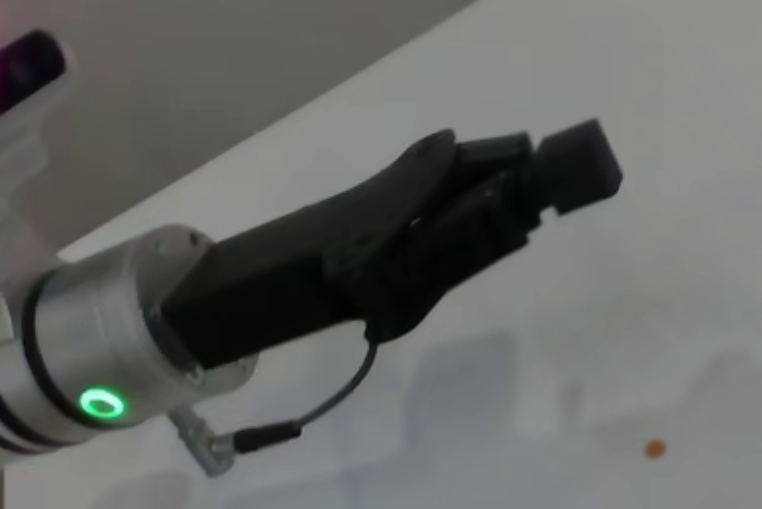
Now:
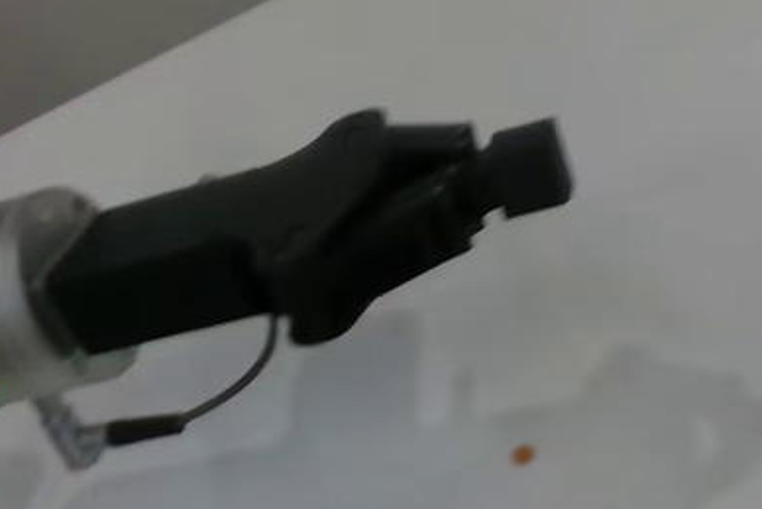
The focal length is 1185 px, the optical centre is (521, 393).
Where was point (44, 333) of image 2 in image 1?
[164, 352]
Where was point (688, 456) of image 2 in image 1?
out of view
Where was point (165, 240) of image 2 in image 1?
[263, 264]
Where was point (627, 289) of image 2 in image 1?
[727, 293]
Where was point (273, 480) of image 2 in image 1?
[396, 490]
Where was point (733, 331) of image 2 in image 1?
out of view
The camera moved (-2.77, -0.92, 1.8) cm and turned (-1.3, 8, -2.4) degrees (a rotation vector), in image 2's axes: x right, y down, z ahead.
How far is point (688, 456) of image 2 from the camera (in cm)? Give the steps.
Same point in image 1: out of view, so can't triangulate
Estimated depth ≈ 46.1 cm
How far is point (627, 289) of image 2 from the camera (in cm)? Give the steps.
Same point in image 1: (727, 293)
Lens distortion: small
Corrected for the turn = (727, 293) rotated by (1.3, -8, 2.4) degrees = (564, 273)
Shift in x = 564 - 627 = -63 px
Pixels from centre = 564 - 521 = 43 px
Depth = (focal length * move right - pixels from centre * move ahead) / shift = (1185 * (-2.77) - 43 * 1.8) / (-63) = (-3282.45 - 77.4) / (-63) = -3359.85 / (-63) = 53.3 cm
